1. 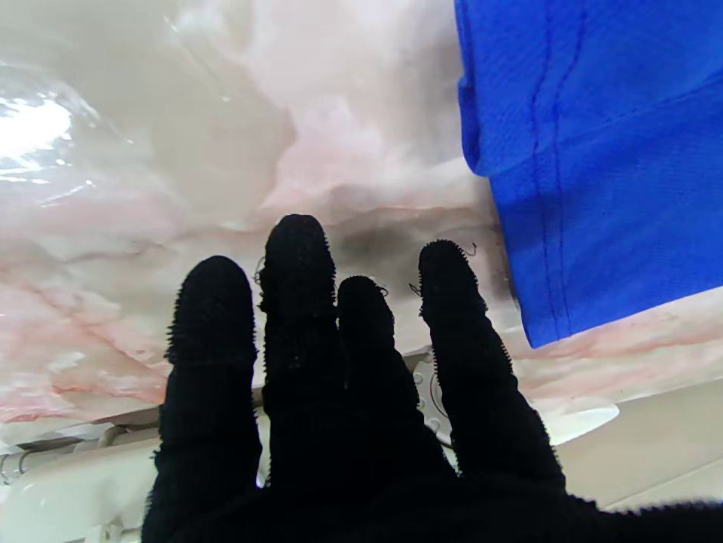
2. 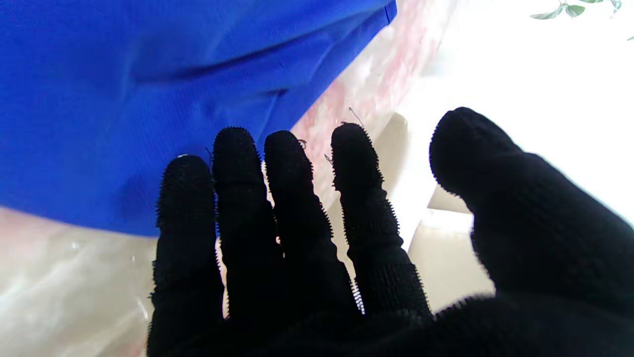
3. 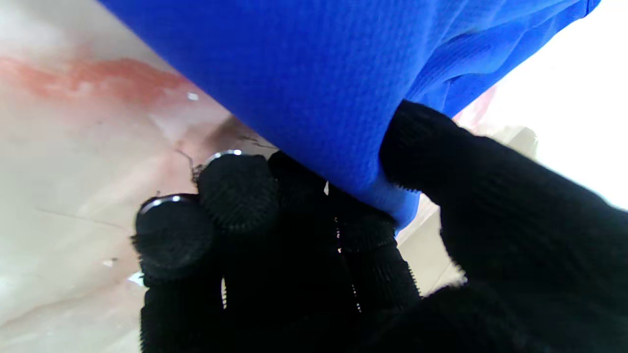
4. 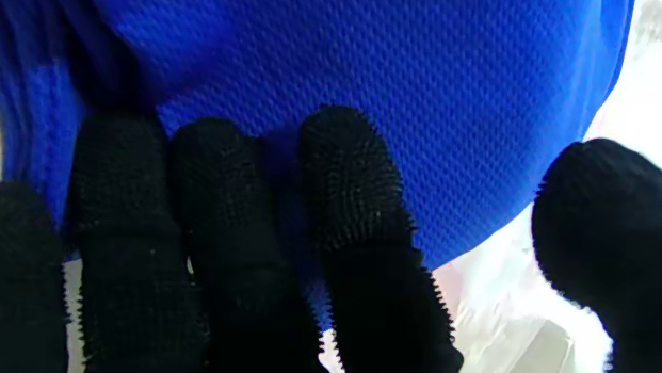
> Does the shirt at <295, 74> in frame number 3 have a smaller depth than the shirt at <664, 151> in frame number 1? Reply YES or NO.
YES
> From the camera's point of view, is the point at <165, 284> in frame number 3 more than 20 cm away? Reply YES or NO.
NO
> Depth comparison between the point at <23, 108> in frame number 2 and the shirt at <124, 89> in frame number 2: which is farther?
the shirt at <124, 89> in frame number 2
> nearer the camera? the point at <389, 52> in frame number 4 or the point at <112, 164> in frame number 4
the point at <112, 164> in frame number 4
